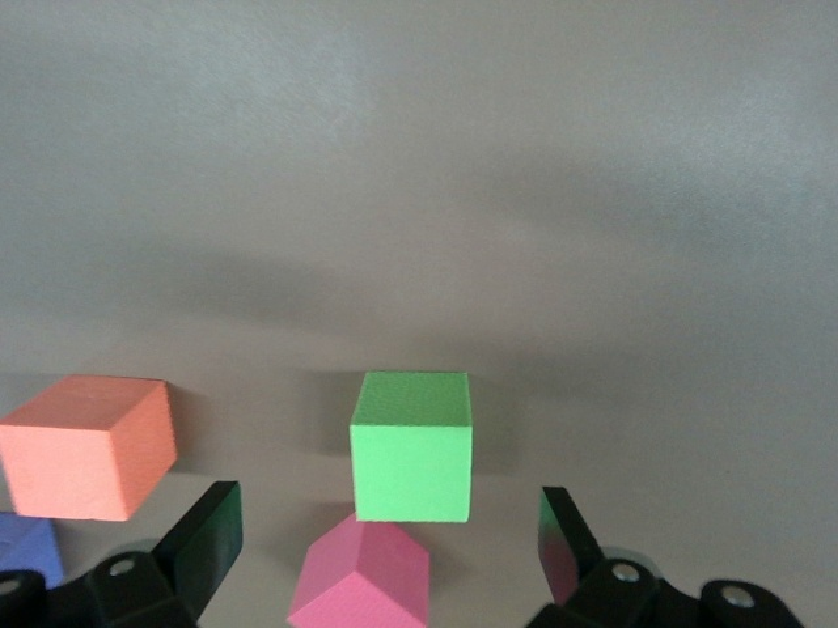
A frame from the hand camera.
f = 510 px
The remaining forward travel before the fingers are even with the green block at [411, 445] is 8.7 centimeters.
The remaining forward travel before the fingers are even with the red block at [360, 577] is 11.7 centimeters.
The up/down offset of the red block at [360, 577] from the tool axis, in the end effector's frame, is 9.6 centimeters down.
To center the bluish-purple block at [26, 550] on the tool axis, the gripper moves 25.9 centimeters to the left and 11.0 centimeters down.
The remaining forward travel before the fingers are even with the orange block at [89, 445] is 9.9 centimeters.
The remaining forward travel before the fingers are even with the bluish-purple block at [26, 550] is 16.9 centimeters.
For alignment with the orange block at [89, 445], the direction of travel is left.
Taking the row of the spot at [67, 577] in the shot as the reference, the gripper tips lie above it.
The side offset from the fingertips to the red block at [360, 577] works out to 2.6 centimeters to the left.
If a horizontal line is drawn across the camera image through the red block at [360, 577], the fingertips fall above it.
